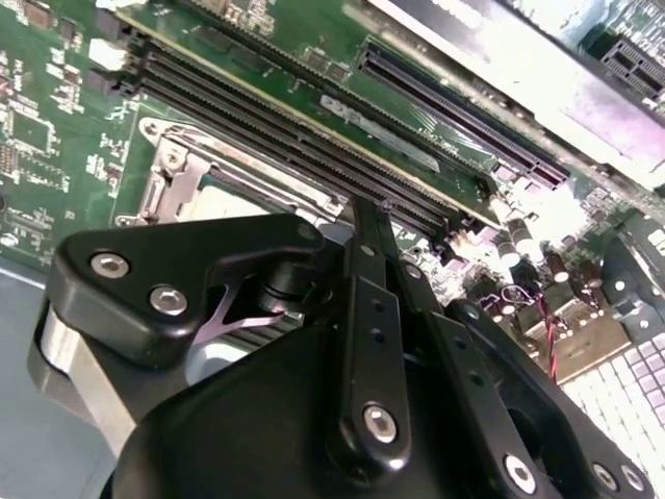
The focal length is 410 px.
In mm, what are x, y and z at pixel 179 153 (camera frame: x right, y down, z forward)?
(-61, -38, 164)

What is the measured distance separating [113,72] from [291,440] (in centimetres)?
13.4

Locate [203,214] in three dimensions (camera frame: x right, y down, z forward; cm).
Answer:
(-5.7, -1.6, 18.0)

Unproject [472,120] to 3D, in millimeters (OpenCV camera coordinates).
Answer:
(48, -44, 141)

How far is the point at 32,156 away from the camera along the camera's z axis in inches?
6.98

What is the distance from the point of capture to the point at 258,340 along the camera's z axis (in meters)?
0.241

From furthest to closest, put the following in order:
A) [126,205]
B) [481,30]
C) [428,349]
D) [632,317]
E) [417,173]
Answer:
[126,205] > [632,317] > [417,173] > [428,349] > [481,30]

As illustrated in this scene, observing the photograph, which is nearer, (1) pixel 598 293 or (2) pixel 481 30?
(2) pixel 481 30

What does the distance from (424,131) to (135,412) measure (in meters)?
0.133

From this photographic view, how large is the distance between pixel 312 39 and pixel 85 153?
0.110m

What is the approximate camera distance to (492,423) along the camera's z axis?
0.237 feet

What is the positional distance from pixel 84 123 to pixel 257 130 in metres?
0.072

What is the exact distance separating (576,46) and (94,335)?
0.156 metres

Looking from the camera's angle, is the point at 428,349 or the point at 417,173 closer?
the point at 428,349

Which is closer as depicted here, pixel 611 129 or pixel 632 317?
pixel 611 129

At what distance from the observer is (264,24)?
13.6 centimetres

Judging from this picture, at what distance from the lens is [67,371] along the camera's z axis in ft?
0.246

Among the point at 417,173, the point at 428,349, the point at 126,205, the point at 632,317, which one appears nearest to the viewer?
the point at 428,349

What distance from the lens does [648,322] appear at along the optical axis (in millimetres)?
165

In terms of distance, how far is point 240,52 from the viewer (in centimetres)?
12.8

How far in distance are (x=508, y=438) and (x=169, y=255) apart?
0.071 metres

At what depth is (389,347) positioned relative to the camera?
0.264ft

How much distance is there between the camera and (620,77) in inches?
5.02
